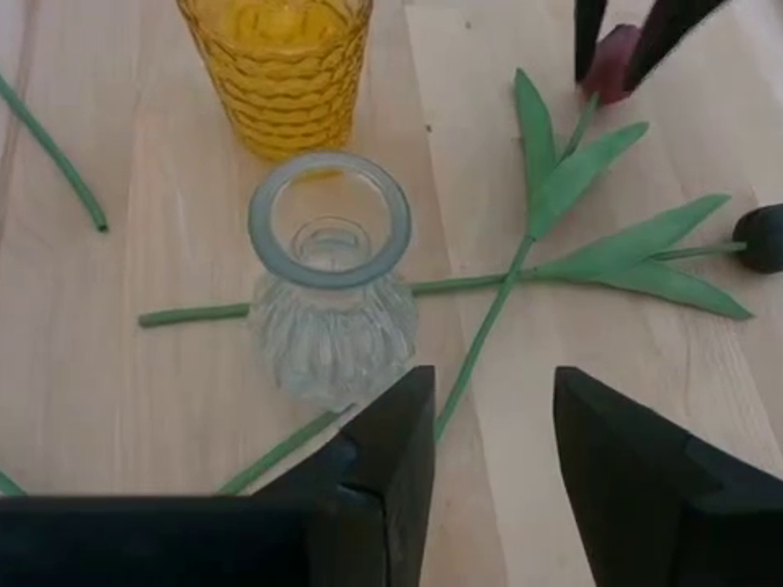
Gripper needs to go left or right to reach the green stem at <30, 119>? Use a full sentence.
Relative to the end effector, the green stem at <30, 119> falls on the left.

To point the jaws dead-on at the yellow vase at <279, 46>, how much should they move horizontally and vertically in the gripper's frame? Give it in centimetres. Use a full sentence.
To center the yellow vase at <279, 46> on the tool axis, the gripper moves 7.3 centimetres to the left and 7.4 centimetres up.

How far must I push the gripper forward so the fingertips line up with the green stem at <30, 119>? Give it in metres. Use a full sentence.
Looking down the gripper's axis, the fingertips are behind the green stem at <30, 119> by 0.153 metres.

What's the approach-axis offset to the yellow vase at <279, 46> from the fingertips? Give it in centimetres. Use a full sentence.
For the fingertips to be even with the yellow vase at <279, 46>, the arm must advance 11.8 centimetres.

